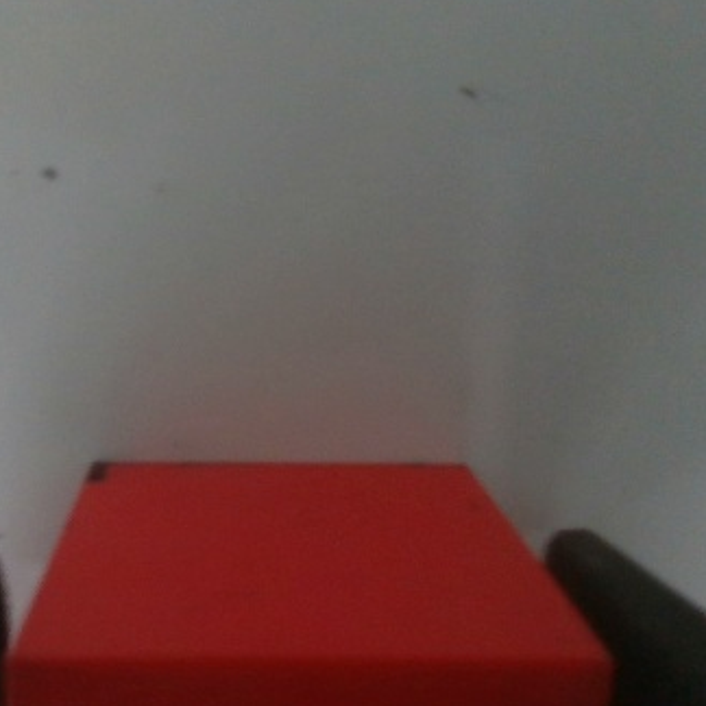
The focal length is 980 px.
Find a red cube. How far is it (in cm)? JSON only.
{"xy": [290, 609], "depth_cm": 9.9}
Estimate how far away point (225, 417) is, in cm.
13.8
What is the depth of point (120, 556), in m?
0.110
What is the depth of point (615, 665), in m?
0.097
